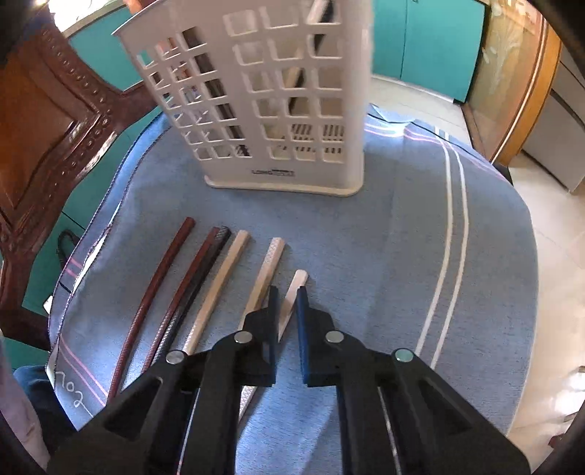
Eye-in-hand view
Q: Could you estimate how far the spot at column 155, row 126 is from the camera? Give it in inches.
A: Estimated at 7.8 inches.
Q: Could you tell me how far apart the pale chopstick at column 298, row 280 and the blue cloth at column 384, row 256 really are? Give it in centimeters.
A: That's roughly 5.5 centimeters.
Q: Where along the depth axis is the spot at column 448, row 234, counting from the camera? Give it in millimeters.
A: About 125 millimeters.
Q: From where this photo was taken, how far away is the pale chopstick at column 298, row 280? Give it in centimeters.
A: Estimated at 13.2 centimeters.
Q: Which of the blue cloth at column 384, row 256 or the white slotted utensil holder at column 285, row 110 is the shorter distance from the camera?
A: Pretty sure it's the white slotted utensil holder.
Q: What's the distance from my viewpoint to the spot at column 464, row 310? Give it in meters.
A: I'd say 0.103 meters.
